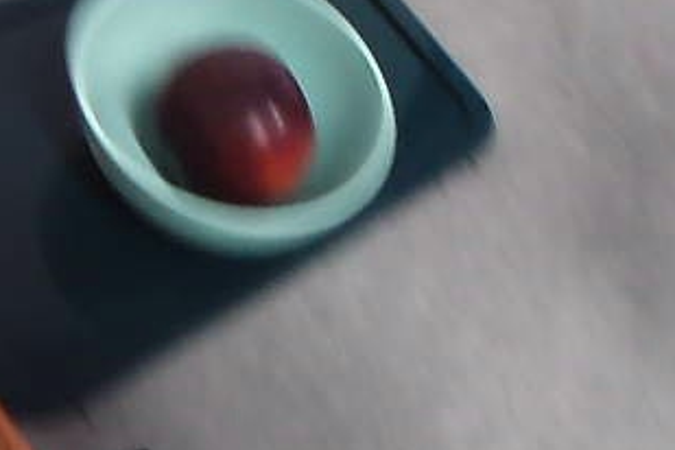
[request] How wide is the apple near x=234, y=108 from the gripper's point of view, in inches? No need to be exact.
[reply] 2
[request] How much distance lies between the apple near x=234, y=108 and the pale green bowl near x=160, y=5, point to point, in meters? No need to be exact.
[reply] 0.07
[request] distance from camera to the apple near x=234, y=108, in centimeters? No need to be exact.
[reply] 37
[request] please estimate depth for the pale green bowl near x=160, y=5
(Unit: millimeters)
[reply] 406
